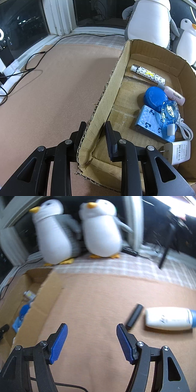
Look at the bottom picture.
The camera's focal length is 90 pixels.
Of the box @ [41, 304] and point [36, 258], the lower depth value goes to the box @ [41, 304].
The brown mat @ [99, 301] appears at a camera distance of 205mm.
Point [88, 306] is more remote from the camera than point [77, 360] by 66mm.
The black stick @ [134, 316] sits 158mm from the camera.
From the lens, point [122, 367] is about 118mm away.
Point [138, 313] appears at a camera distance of 162mm.
